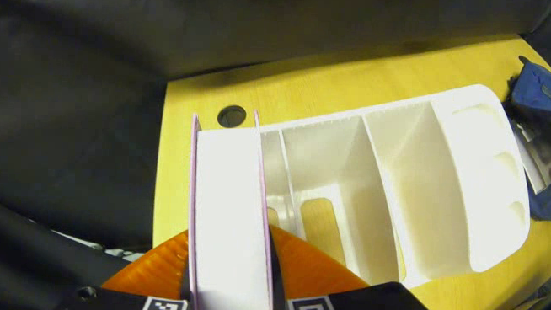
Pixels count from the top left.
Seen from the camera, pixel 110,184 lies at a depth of 0.458 m.
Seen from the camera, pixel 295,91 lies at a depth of 0.491 m.
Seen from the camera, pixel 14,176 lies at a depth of 0.301 m.
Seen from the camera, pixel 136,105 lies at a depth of 0.447 m.
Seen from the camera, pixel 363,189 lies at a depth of 0.279 m.
